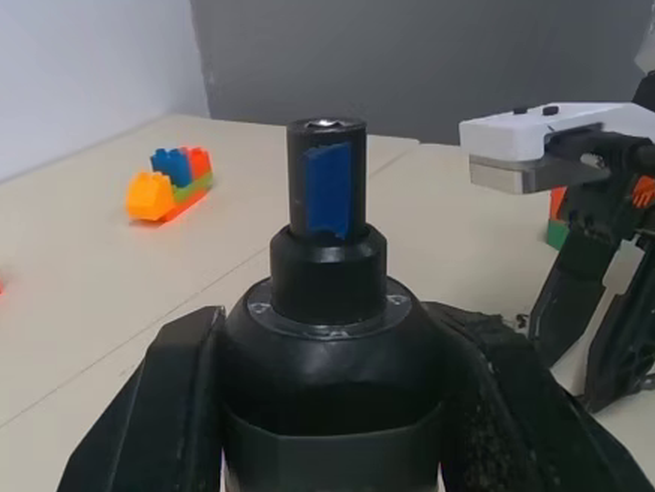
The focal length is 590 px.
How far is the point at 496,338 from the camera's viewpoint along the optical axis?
79 mm

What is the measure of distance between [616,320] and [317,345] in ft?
0.657

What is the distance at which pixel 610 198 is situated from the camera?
0.232m

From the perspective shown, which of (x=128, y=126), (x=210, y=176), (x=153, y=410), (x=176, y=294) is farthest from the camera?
(x=128, y=126)

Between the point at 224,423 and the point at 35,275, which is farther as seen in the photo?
the point at 35,275

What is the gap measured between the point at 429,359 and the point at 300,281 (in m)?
0.020

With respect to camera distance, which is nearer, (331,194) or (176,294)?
(331,194)

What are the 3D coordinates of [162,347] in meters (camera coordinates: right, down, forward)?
(-0.022, 0.013, 0.077)

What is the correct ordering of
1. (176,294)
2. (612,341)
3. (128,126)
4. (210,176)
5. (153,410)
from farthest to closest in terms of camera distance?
(128,126)
(210,176)
(176,294)
(612,341)
(153,410)

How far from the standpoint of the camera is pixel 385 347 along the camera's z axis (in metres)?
0.077

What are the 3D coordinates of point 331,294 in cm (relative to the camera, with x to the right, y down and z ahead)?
(0.0, 0.6, 7.8)

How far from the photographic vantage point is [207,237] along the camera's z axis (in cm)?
46.5

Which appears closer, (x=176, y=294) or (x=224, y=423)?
(x=224, y=423)

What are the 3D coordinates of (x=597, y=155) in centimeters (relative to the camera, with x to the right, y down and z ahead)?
(9.4, -3.2, 22.0)

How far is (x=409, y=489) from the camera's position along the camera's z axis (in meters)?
0.079

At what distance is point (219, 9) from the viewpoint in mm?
832

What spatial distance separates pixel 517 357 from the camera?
0.074m

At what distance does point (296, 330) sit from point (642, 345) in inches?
8.23

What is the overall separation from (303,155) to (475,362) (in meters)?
0.034

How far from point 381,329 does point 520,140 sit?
15.7 cm

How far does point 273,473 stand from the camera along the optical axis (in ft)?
0.252

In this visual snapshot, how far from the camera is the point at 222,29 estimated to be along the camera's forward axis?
84.5 cm
